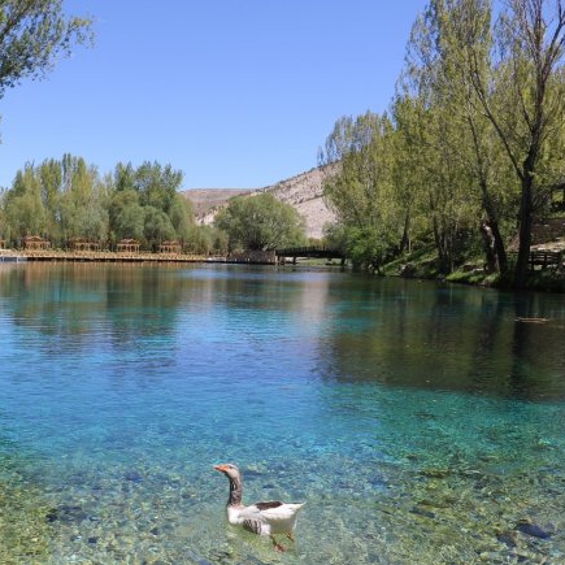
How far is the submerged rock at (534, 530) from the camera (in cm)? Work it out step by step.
Opposite edges: (517, 523), (551, 537)
True span ≈ 36.6 cm
Apparent span = √((551 - 517)² + (537 - 523)²) = 37 px
Focal length ≈ 690 px
Depth = focal length × true span / apparent span = 690 × 36.6 / 37 = 682.5 cm
